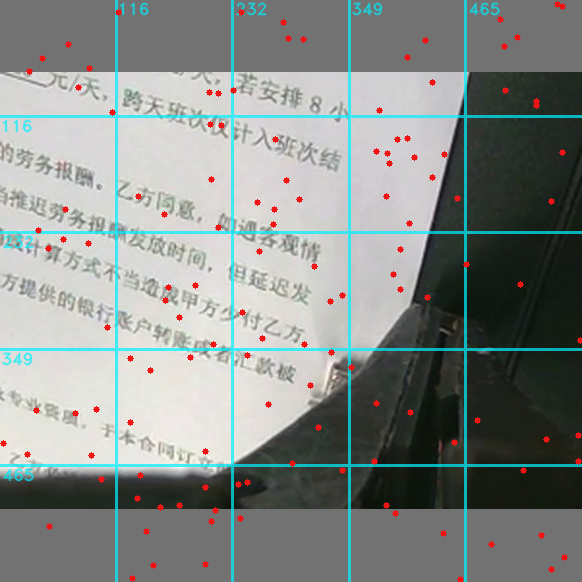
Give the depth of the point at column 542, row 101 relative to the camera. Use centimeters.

13.1

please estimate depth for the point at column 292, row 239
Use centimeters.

15.7

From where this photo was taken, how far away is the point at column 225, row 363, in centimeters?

17.3

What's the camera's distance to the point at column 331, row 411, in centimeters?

9.9

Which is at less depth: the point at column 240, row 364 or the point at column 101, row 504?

point at column 101, row 504

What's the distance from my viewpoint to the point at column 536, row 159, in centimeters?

13.6

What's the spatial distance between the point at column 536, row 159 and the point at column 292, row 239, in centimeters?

4.8

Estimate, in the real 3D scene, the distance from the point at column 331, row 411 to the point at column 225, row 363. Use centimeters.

7.6

